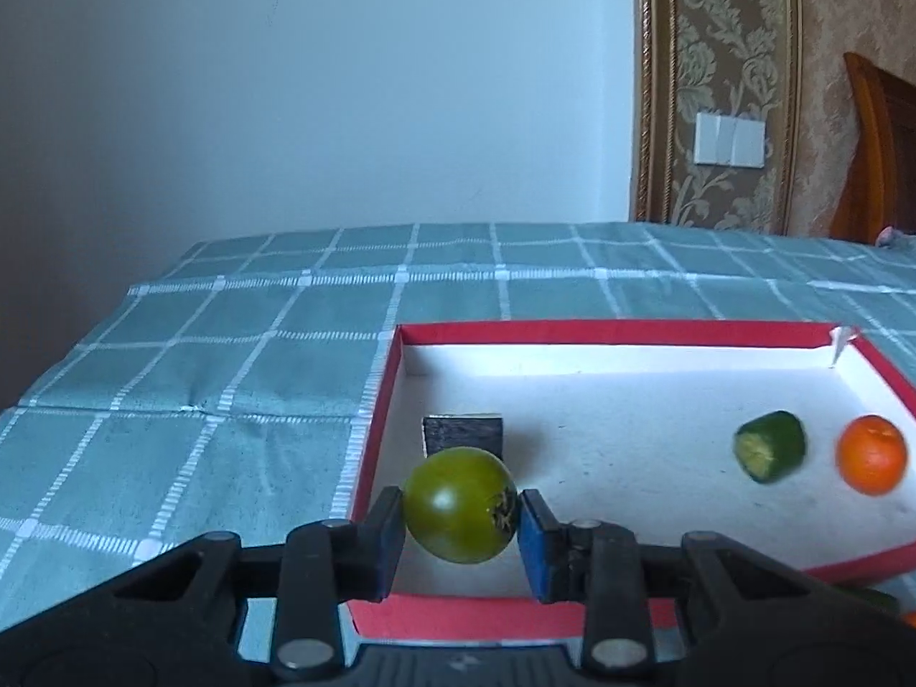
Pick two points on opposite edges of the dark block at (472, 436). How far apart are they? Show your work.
Real size ≈ 3.4 cm
Edges: (423, 436), (503, 436)
Apparent size = 503 − 423 = 80 px
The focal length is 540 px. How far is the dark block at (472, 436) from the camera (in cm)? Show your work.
Distance = focal length × real size ÷ apparent size = 540 × 3.4 ÷ 80 = 22.9 cm
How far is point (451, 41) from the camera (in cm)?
69.7
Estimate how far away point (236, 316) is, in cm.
42.0
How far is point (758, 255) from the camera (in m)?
0.551
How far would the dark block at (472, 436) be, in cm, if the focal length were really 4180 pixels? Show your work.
Distance = focal length × real size ÷ apparent size = 4180 × 3.4 ÷ 80 = 177.7 cm
